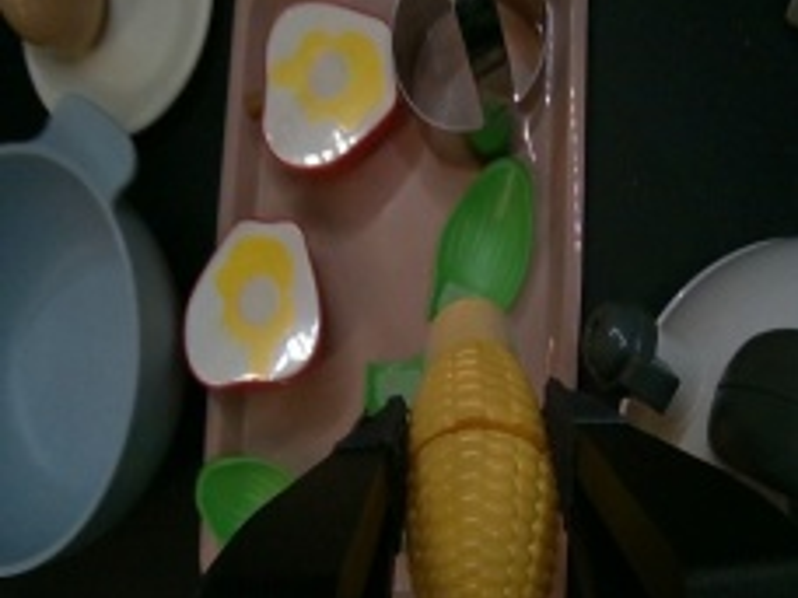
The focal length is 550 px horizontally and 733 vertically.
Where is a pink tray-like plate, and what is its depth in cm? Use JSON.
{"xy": [372, 229], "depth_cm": 24.0}
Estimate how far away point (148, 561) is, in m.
0.249
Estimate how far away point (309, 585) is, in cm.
7.4
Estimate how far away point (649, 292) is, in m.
0.218
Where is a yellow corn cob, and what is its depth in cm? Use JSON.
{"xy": [484, 526], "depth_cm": 11.1}
